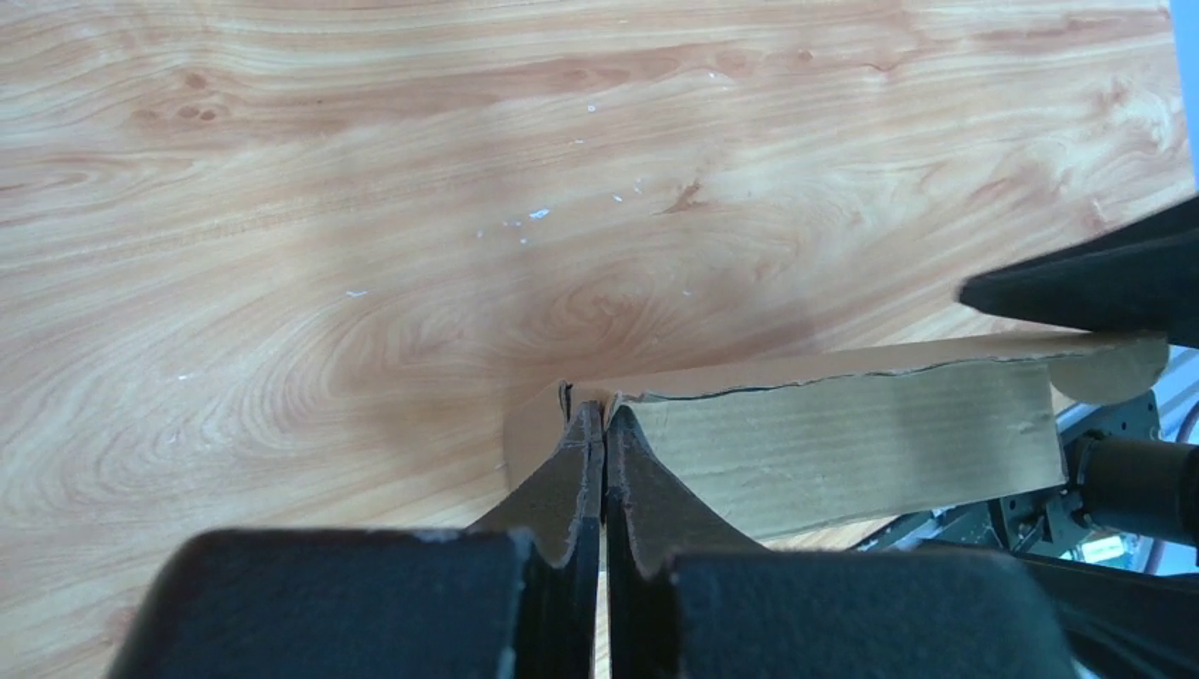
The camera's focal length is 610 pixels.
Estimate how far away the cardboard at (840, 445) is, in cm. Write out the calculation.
True size ≈ 5.2 cm
Edge pixels: (831, 354), (849, 520)
Size in pixels = √((849 - 831)² + (520 - 354)²) = 167 px
Distance = focal length × true size / size in pixels = 610 × 5.2 / 167 = 19.0 cm
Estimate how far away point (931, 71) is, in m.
0.364
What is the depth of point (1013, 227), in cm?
39.9
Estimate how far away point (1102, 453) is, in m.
0.397
